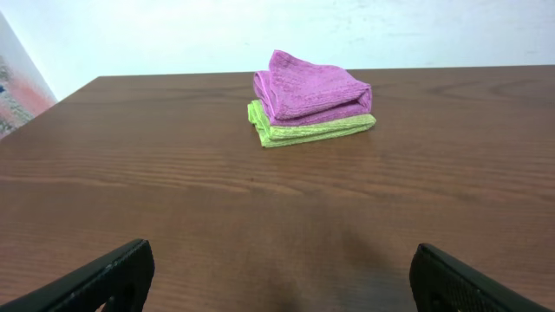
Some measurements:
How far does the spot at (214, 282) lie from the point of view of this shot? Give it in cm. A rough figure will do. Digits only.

24

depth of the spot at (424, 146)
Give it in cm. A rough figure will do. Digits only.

36

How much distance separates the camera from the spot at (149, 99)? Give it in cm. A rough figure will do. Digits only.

55

